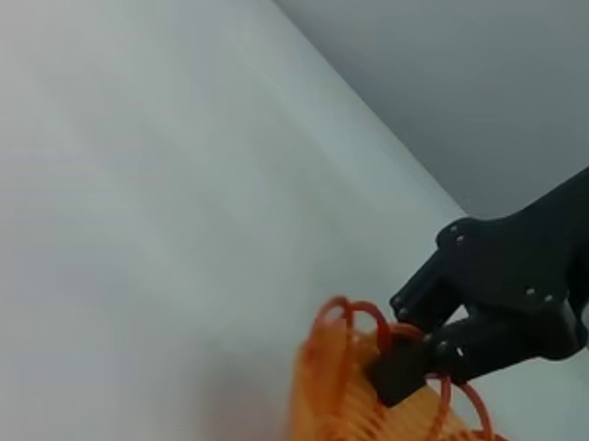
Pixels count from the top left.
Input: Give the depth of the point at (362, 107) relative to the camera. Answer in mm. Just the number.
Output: 851
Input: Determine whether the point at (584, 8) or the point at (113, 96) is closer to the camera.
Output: point at (113, 96)
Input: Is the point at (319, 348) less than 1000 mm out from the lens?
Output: Yes
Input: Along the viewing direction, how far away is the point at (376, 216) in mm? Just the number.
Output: 688
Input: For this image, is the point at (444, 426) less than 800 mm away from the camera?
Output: Yes
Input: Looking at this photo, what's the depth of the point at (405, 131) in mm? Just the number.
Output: 907
